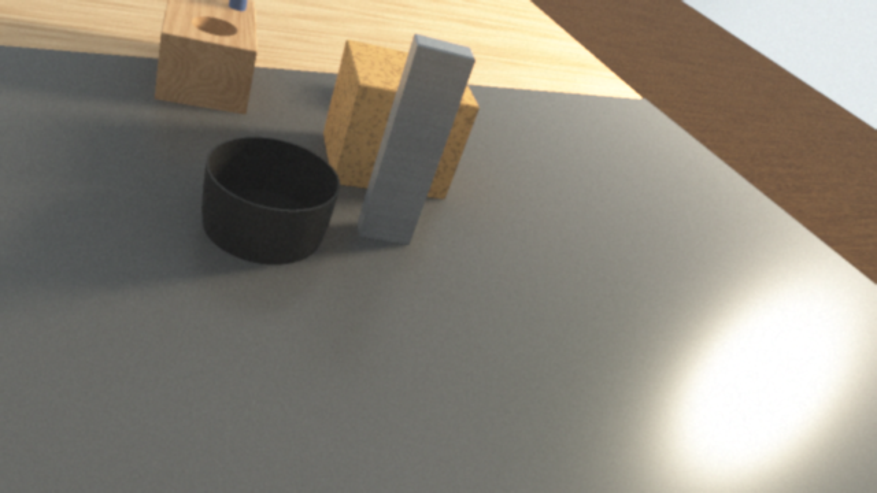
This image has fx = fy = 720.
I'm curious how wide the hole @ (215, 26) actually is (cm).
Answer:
2.6 cm.
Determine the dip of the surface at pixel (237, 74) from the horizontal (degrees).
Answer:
90 deg.
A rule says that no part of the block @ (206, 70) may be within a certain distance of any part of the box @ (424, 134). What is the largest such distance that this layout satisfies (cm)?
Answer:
11.4 cm.
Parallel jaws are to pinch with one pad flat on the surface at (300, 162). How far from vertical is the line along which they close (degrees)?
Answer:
89 deg.
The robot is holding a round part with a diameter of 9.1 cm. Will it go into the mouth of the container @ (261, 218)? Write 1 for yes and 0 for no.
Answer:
0
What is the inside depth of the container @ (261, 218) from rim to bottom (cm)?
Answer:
3.1 cm.
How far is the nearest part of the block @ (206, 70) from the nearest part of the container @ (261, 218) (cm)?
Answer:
8.1 cm.
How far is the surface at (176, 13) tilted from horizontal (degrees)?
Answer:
0 deg.
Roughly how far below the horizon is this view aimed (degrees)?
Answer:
34 deg.
